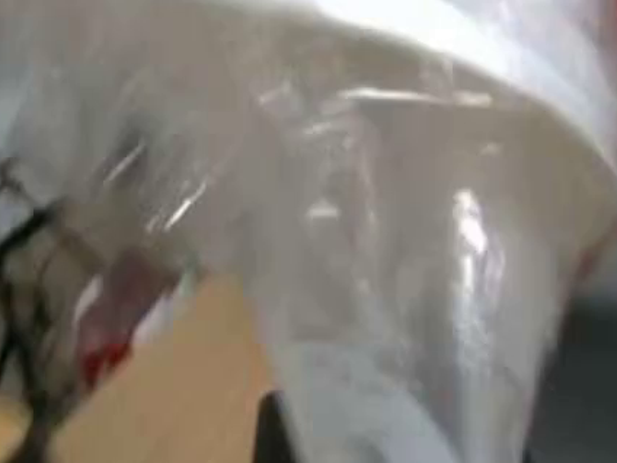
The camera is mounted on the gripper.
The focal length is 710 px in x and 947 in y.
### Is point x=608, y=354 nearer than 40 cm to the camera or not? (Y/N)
N

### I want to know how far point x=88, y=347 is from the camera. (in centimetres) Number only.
162.1

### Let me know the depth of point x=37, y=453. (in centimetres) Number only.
52.1

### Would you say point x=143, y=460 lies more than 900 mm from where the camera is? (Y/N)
N

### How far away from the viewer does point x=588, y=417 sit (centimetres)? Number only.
49.5

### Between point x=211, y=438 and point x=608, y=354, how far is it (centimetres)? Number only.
31.9

